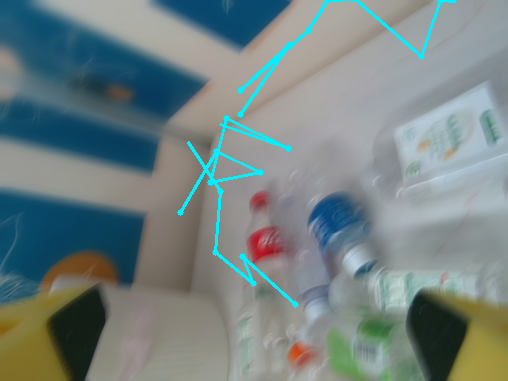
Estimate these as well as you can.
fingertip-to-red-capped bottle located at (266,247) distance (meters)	0.37
